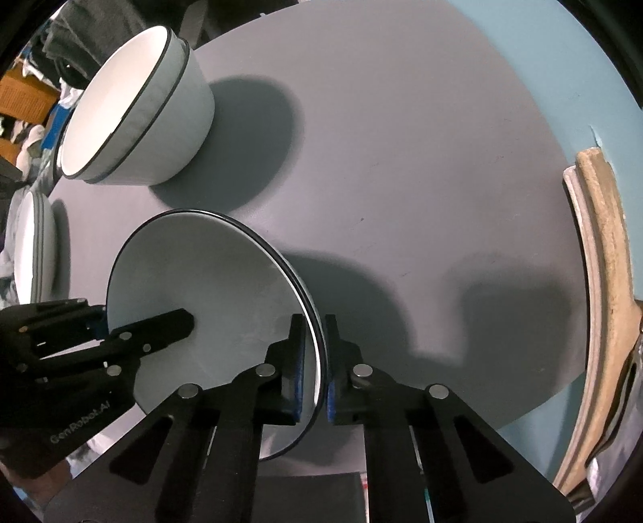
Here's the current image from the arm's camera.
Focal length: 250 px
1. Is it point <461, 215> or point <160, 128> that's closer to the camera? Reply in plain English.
Pretty sure it's point <160, 128>.
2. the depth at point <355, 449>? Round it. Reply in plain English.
It's about 0.14 m away.
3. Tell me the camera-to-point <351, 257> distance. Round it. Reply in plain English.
That's 0.14 m.
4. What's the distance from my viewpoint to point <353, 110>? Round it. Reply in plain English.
It's roughly 0.14 m from the lens.
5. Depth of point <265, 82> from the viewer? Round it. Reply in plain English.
Roughly 0.15 m from the viewpoint.
